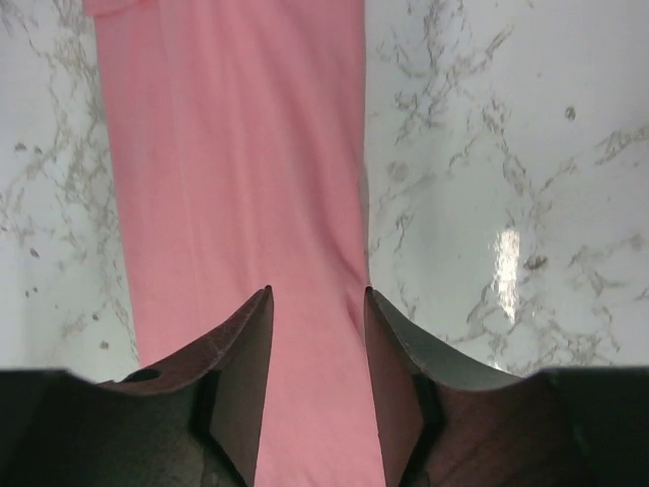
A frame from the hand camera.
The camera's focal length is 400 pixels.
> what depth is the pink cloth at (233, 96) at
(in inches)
11 in.
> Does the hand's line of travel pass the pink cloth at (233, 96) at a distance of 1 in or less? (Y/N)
N
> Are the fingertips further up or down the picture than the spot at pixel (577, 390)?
Up.
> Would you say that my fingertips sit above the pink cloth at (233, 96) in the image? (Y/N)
N.
